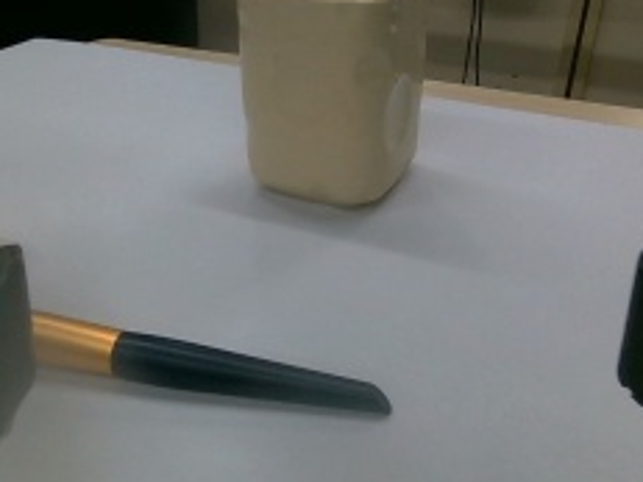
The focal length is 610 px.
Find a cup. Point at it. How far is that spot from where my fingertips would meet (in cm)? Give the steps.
Where the fingertips would meet: at (316, 260), depth ≈ 11.2 cm
Cup: at (329, 20), depth ≈ 27.0 cm
Ahead = object depth - fingertip depth = 27.0 - 11.2 = 15.8 cm
Right of the fingertips ≈ 1.8 cm
Down from the fingertips ≈ -9.8 cm
Straight-line distance = sqrt(ahead^2 + right^2 + down^2) = sqrt(15.8^2 + 1.8^2 + (-9.8)^2) = 18.7 cm
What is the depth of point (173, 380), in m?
0.213
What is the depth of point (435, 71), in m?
1.569
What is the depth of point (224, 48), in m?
1.859
